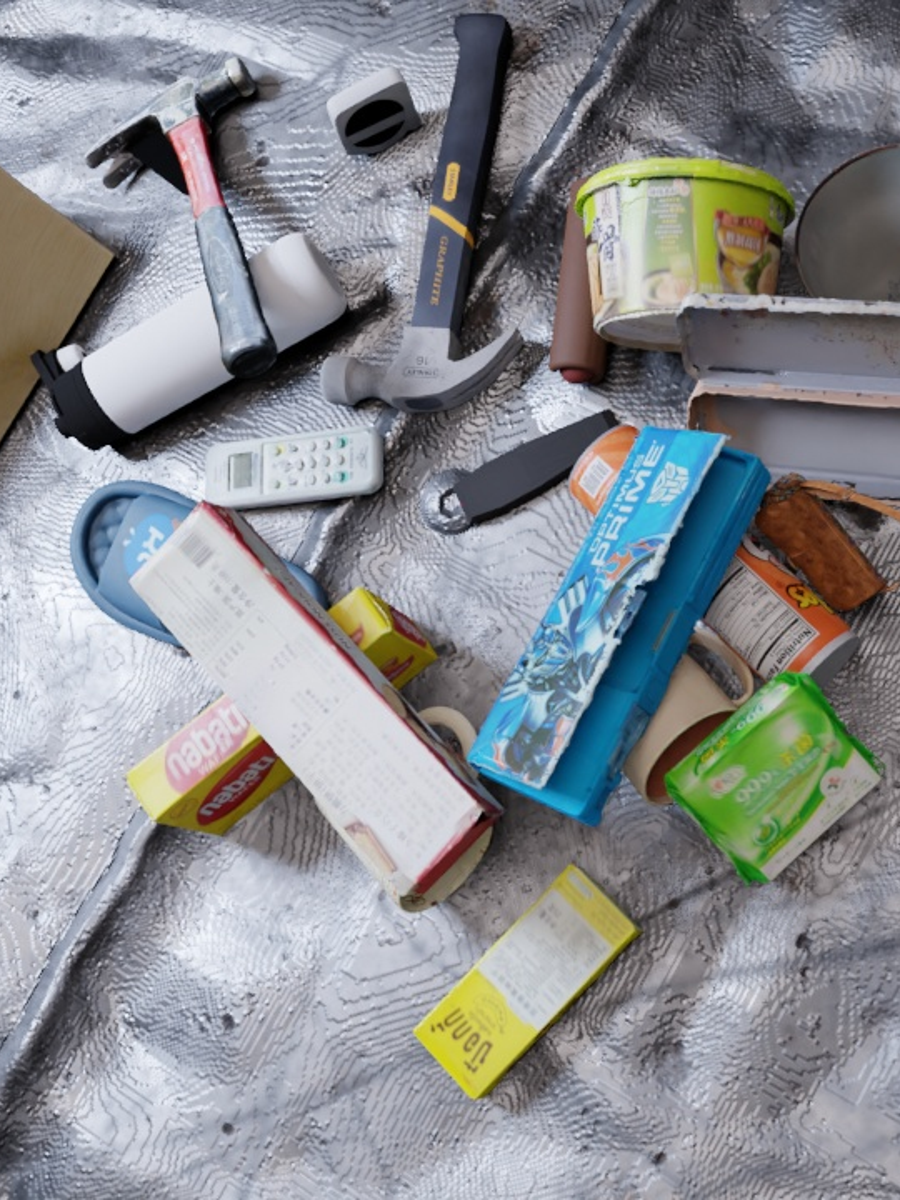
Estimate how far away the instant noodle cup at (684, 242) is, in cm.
101.2
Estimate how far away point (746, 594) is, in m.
0.964
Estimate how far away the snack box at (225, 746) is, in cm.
101.7
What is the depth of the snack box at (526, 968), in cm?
97.3
